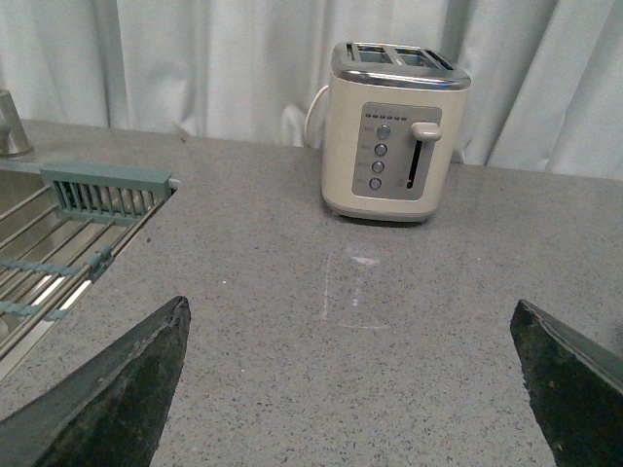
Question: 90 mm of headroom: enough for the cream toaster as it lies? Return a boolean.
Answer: False

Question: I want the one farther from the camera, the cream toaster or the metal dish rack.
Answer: The metal dish rack.

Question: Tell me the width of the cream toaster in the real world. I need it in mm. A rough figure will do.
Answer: 148 mm.

